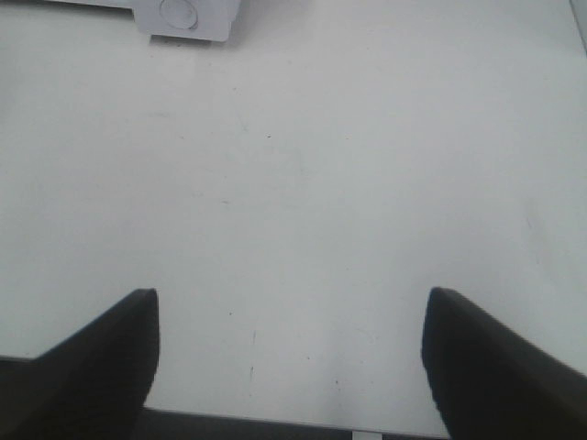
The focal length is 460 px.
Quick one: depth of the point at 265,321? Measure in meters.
0.341 m

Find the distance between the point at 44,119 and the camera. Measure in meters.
0.431 m

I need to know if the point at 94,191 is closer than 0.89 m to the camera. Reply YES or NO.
YES

